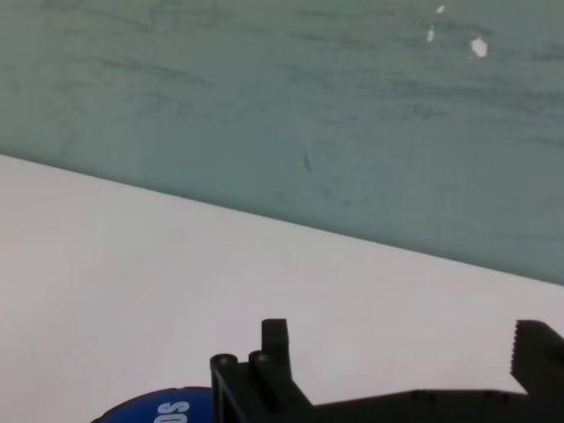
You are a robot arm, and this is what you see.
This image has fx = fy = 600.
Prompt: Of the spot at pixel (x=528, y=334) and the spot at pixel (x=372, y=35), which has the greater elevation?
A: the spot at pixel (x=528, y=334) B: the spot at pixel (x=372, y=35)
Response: B

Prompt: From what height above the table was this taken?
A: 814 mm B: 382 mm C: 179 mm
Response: C

